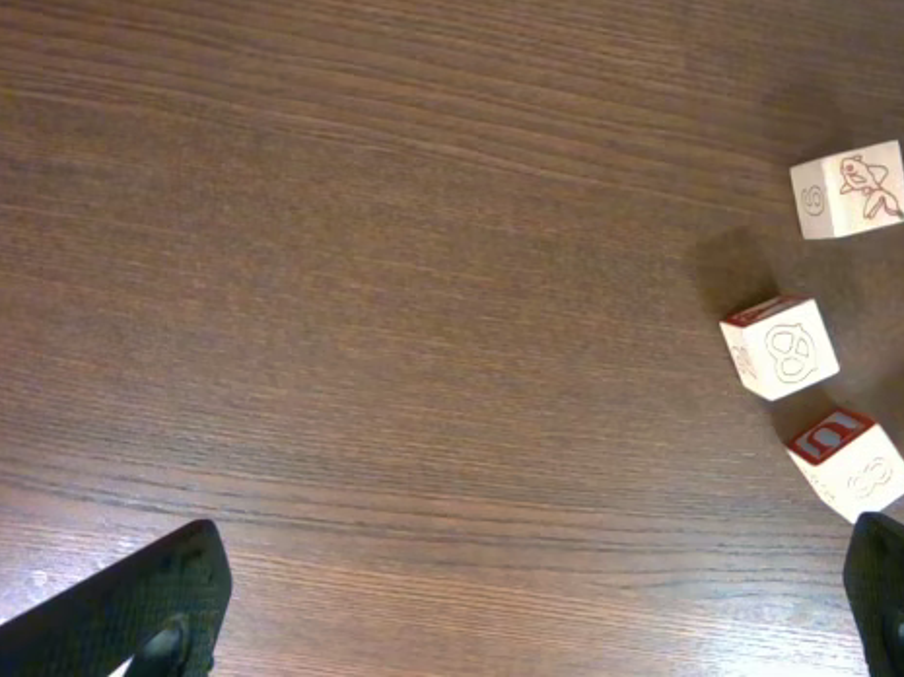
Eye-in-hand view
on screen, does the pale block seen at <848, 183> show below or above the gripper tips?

above

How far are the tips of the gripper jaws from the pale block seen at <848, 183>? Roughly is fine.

8 in

